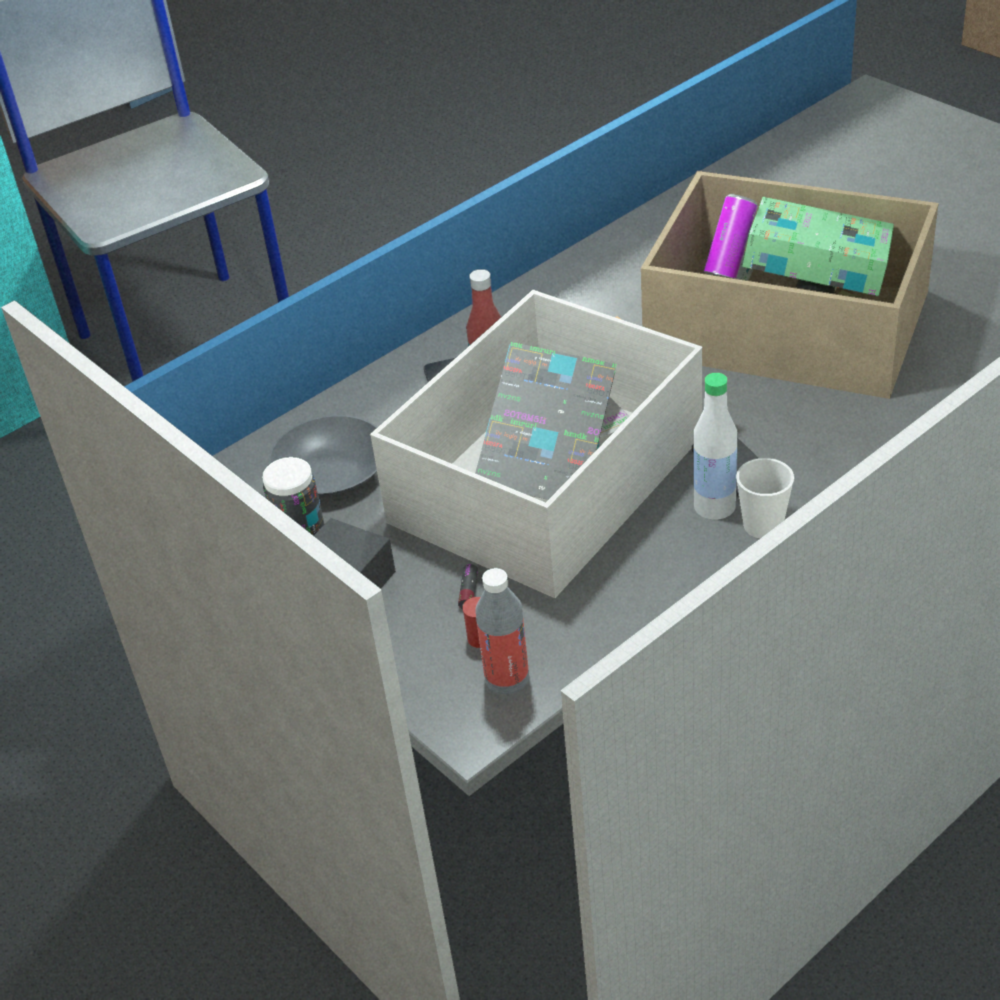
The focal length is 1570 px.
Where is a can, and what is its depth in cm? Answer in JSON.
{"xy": [731, 237], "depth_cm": 252.9}
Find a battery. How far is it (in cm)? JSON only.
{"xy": [467, 584], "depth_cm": 217.5}
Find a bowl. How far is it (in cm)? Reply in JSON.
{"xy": [331, 451], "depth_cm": 244.0}
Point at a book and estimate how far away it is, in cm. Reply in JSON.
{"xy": [544, 419], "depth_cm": 227.4}
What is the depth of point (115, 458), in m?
2.049
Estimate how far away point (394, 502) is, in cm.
226.8
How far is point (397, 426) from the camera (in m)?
2.237
